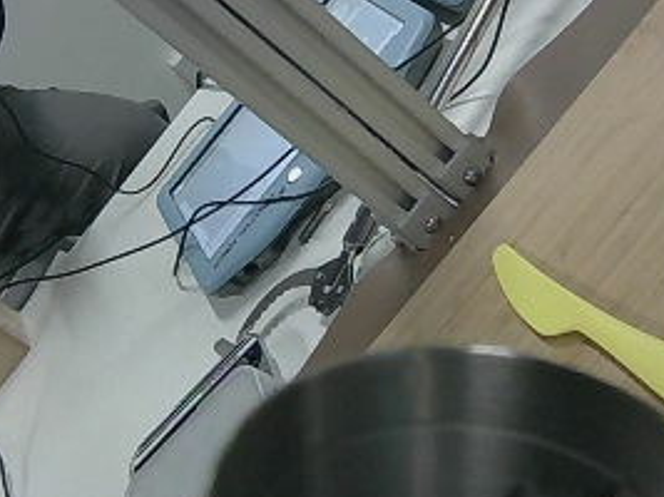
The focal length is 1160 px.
### Does the spot at pixel <481, 88> lie beyond 2000 millimeters of the camera? (Y/N)
N

### Distance, the spot at pixel <349, 100> to the spot at pixel <157, 115>? Roughly is fine.
825 millimeters

### Please verify whether the lens is less than 3000 millimeters from the spot at pixel <36, 212>. (Y/N)
Y

### Is the spot at pixel <391, 85> farther from the camera than the spot at pixel <18, 316>, or is it the other way around?
the spot at pixel <18, 316>

### Which is closer: the spot at pixel <322, 229>, the spot at pixel <157, 115>?
the spot at pixel <322, 229>

### Tell me how far into the scene the spot at pixel <349, 100> sits, measured from the camera. Roughly is fine.
585 millimeters

### Give an estimate of the distance between the spot at pixel <391, 85> and the spot at pixel <322, 229>. Roughly is fine.
329 millimeters

### Tell me how far it is between the spot at pixel <18, 316> and the spot at pixel <36, 212>. Roughly is fine.
168 millimeters

